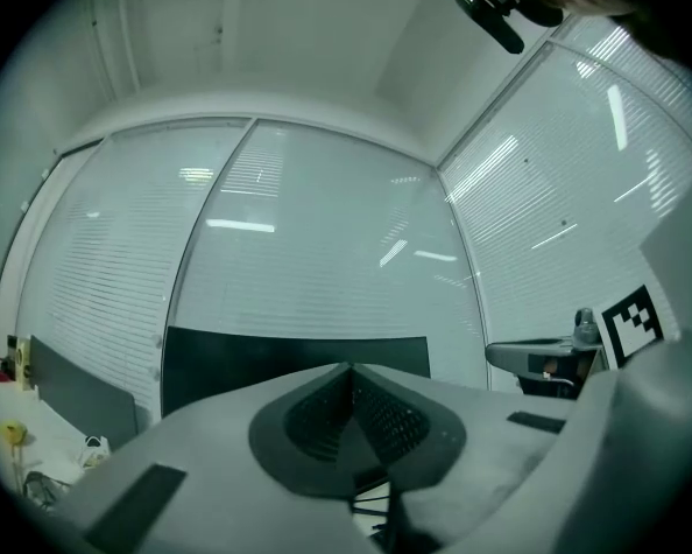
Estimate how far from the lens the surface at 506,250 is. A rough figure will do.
59cm.

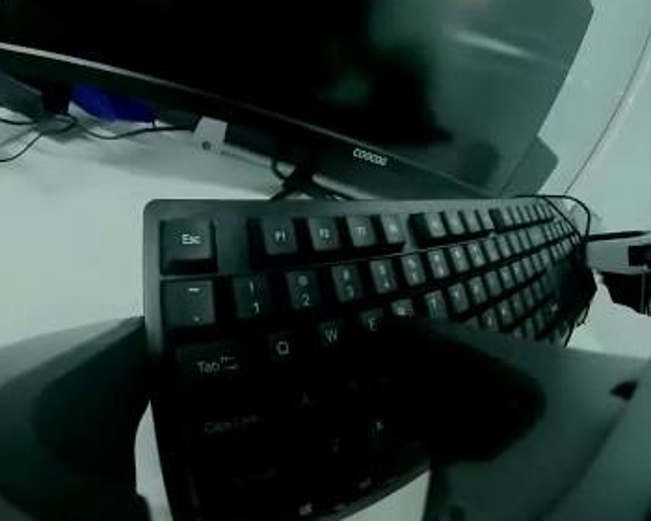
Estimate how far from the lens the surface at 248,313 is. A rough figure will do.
10cm.

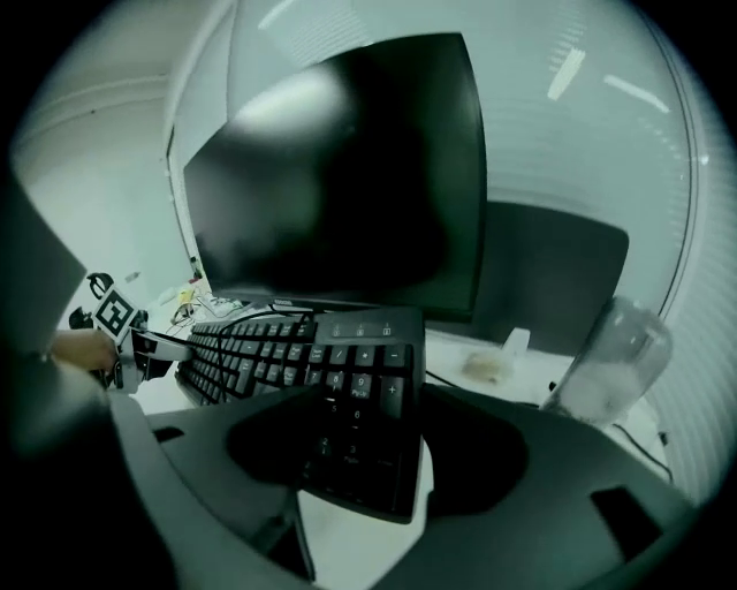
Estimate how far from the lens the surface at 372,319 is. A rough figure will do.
11cm.

